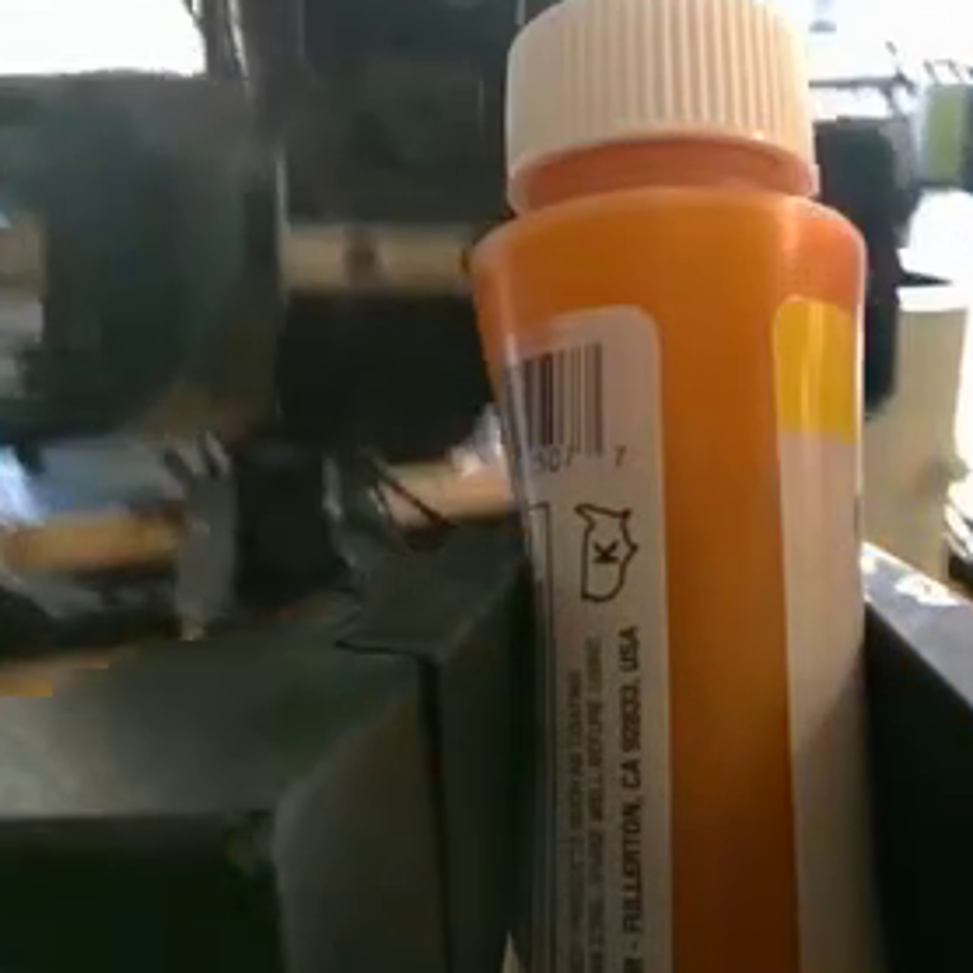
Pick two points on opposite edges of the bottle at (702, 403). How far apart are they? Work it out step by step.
True size ≈ 2.7 cm
Opposite edges: (502, 410), (862, 399)
Apparent size = √((862 - 502)² + (410 - 399)²) = 360 px
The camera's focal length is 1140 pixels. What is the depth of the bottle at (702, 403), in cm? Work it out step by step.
Depth = focal length × true size / apparent size = 1140 × 2.7 / 360 = 8.6 cm
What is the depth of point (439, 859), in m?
0.06
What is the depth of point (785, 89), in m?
0.09
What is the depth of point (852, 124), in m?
0.22
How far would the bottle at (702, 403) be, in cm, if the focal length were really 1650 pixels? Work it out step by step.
Depth = focal length × true size / apparent size = 1650 × 2.7 / 360 = 12.4 cm
